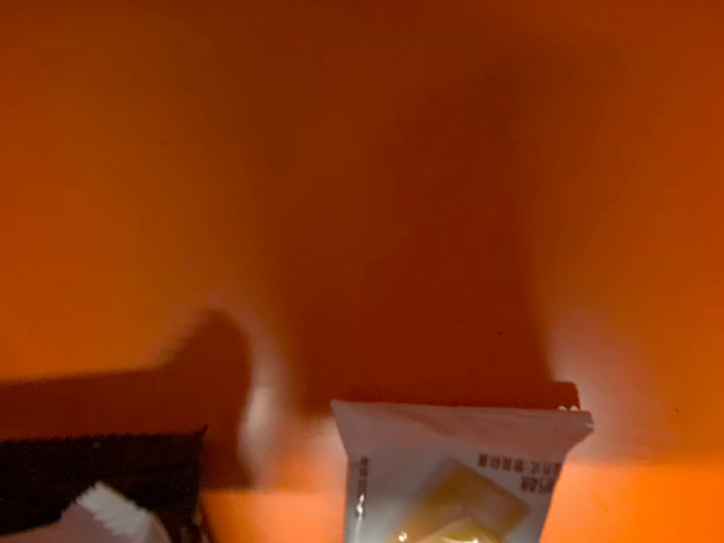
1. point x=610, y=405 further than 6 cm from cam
yes
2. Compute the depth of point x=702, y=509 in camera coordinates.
10.8 cm from the camera.
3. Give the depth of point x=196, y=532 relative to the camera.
Its depth is about 10.9 cm.
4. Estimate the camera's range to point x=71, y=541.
The depth is 9.0 cm.
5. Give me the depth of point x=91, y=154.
The depth is 10.0 cm.
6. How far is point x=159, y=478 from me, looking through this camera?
Maybe 10.6 cm.
